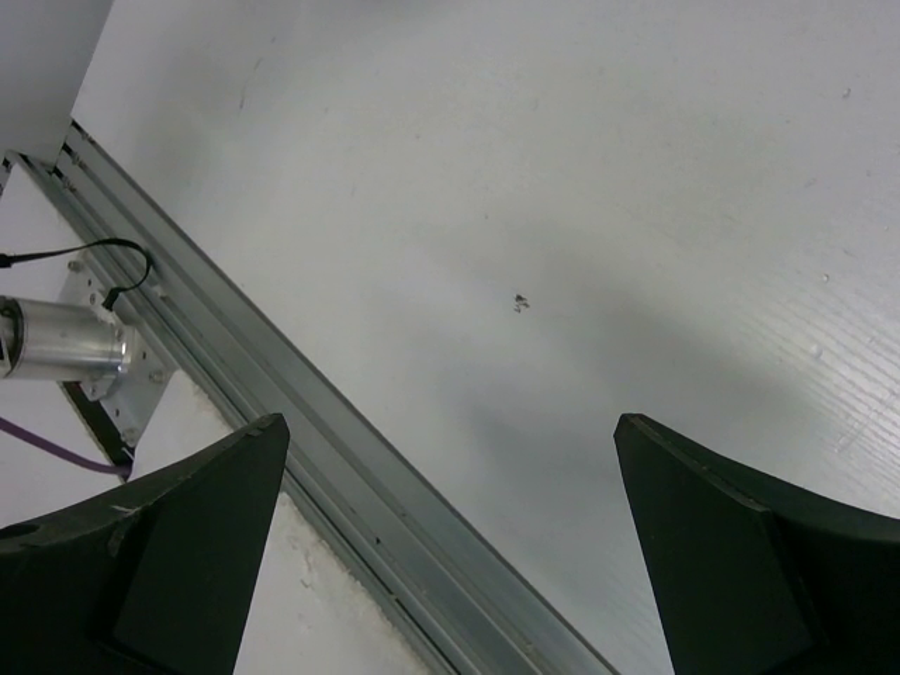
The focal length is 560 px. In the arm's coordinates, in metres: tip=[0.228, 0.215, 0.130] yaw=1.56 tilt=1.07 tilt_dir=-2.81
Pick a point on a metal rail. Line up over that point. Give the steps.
Metal rail: at (467, 612)
Where the gripper would land: (603, 420)
Offset right in the picture ~ -0.080 m
Offset up in the picture ~ -0.104 m
Picture right, in the arm's axes = (cos(yaw), sin(yaw)) = (cos(1.56), sin(1.56)) = (0.011, 1.000)
Picture up, in the arm's axes = (-sin(yaw), cos(yaw)) = (-1.000, 0.011)
Move = offset right * picture right + offset up * picture up = -0.080 * (0.011, 1.000) + (-0.104) * (-1.000, 0.011) = (0.103, -0.081) m
Goal = tip + move = (0.228, 0.215) + (0.103, -0.081) = (0.331, 0.134) m
Distance to move = sqrt(0.103**2 + (-0.081)**2) = 0.131 m
Lined up before moving (within 0.02 m)? 0.131 >= 0.02, so no
